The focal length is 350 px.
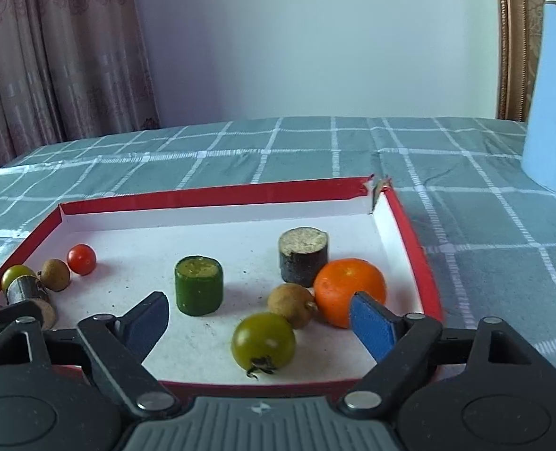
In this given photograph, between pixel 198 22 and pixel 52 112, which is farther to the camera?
pixel 198 22

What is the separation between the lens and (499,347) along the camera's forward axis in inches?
3.06

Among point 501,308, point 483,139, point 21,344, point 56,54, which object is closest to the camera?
point 21,344

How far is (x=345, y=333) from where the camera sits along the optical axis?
202 mm

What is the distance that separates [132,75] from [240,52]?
45.6cm

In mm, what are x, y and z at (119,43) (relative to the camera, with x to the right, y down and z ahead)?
(-579, -674, 1086)

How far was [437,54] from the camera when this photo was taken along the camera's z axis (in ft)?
2.77

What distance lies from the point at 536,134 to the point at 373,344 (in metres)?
0.39

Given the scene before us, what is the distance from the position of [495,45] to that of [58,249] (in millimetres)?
1069

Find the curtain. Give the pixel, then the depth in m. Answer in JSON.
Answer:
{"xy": [4, 39], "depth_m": 0.627}

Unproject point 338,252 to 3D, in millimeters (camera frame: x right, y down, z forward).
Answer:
(47, 20, 267)

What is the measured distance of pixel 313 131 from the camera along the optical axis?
0.52 metres

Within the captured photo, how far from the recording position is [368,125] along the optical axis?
53.2 cm

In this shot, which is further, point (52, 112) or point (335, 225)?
point (52, 112)

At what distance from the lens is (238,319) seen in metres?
0.22

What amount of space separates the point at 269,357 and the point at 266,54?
1.06 meters

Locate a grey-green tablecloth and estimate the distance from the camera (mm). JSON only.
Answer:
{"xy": [524, 276], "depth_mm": 219}

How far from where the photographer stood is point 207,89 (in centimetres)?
118.1

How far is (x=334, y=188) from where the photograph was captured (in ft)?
0.99

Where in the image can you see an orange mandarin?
[346,288]

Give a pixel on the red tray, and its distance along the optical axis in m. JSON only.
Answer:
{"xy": [411, 240], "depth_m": 0.224}

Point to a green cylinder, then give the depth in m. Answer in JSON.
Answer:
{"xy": [199, 286], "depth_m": 0.214}
